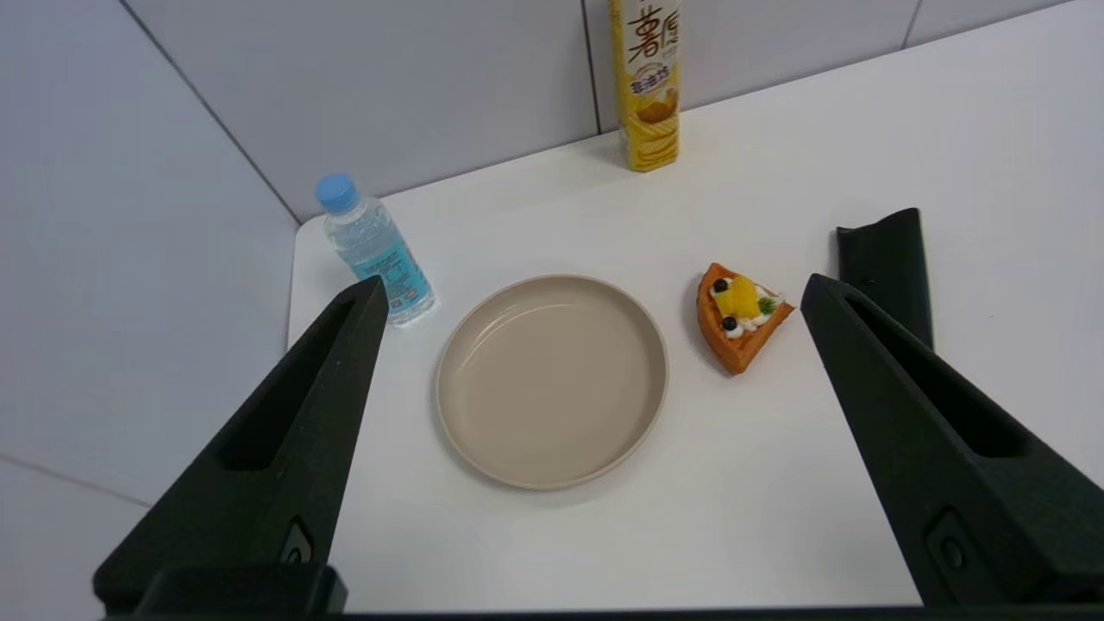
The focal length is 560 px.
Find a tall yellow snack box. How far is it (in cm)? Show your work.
Position in the image: (649, 82)
Edge pixels: (617, 86), (680, 86)
Apparent size = 680 - 617 = 63 px
True size ~ 6.5 cm
Distance = focal length * true size / apparent size = 560 * 6.5 / 63 = 57.8 cm
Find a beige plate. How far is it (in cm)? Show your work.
Position in the image: (552, 379)
Edge pixels: (465, 317), (636, 446)
Apparent size = sqrt((636 - 465)**2 + (446 - 317)**2) = 214 px
True size ~ 20.8 cm
Distance = focal length * true size / apparent size = 560 * 20.8 / 214 = 54.4 cm
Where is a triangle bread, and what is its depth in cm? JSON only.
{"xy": [742, 316], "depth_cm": 48.4}
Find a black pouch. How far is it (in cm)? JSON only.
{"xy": [887, 270], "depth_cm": 50.1}
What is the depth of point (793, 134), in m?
0.663
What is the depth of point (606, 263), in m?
0.604
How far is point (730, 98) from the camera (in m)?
0.717
